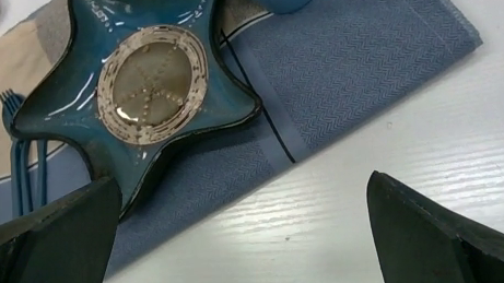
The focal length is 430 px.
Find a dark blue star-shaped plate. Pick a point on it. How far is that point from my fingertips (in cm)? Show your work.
Where the fingertips would meet: at (242, 187), depth ≈ 14.9 cm
Dark blue star-shaped plate: at (140, 84), depth ≈ 35.9 cm
Forward = object depth − fingertip depth = 35.9 − 14.9 = 21.0 cm
Right of the fingertips ≈ -9.2 cm
Down from the fingertips ≈ -5.8 cm
Distance = √(forward² + right² + down²) = √(21.0² + (-9.2)² + (-5.8)²) = 23.6 cm
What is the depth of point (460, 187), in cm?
26.8
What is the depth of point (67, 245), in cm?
11.1
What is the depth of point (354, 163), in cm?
29.3
